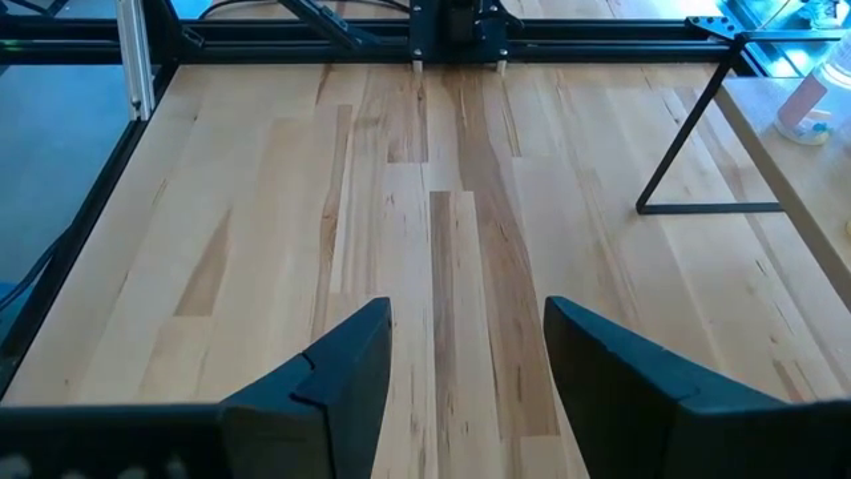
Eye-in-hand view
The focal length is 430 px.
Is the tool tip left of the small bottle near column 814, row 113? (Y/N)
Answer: Y
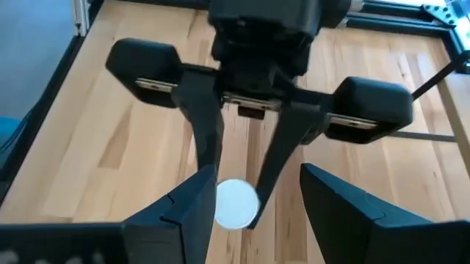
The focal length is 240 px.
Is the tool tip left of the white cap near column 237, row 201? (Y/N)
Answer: N
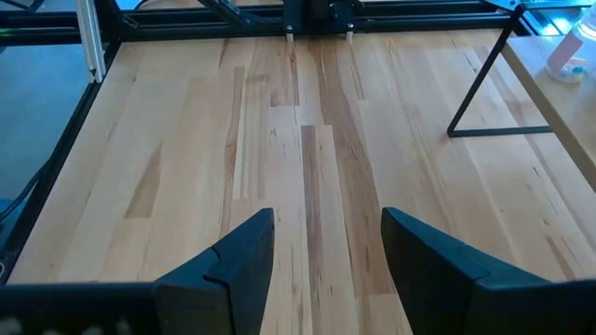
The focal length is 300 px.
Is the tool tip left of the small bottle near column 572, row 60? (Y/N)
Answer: Y
